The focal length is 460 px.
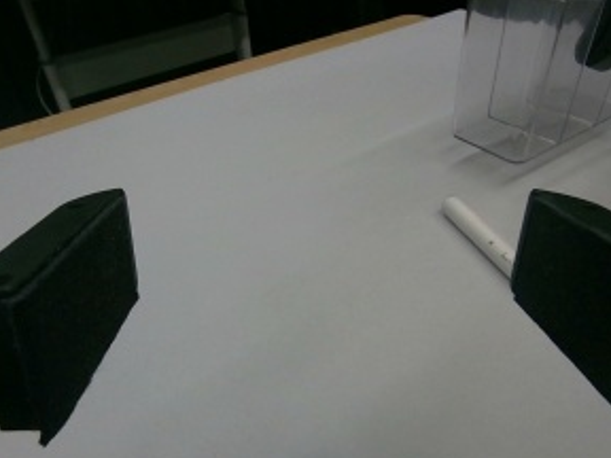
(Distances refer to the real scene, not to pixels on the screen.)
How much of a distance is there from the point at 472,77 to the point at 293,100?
0.627 ft

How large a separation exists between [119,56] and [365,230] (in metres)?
1.723

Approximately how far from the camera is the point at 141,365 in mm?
219

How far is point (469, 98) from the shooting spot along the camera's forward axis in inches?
13.02

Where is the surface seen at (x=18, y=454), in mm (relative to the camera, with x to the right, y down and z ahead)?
(-120, 94, 186)

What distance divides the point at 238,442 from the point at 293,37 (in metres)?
2.536

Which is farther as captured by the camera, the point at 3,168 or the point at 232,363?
the point at 3,168

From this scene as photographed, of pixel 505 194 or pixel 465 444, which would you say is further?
pixel 505 194

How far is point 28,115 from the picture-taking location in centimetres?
171.5

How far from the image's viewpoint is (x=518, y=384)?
0.659 feet

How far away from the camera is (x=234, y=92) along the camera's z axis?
19.23 inches

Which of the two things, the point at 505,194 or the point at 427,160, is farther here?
the point at 427,160

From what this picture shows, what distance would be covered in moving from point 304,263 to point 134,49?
1742mm

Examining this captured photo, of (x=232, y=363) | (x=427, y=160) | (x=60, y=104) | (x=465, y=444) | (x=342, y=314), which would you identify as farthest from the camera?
(x=60, y=104)

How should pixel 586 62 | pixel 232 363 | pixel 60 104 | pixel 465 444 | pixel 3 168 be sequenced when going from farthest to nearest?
pixel 60 104 → pixel 3 168 → pixel 586 62 → pixel 232 363 → pixel 465 444

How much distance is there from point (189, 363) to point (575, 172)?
289 millimetres

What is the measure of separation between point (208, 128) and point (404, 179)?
0.193 meters

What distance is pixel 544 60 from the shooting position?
279 mm

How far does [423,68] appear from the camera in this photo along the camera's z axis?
51.0 centimetres

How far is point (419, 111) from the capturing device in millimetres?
424

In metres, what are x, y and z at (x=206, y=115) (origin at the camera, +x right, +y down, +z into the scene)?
(-0.096, -0.111, 0.448)

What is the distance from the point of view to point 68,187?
35.6 cm

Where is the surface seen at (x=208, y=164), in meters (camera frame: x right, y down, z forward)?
(-0.078, -0.052, 0.371)
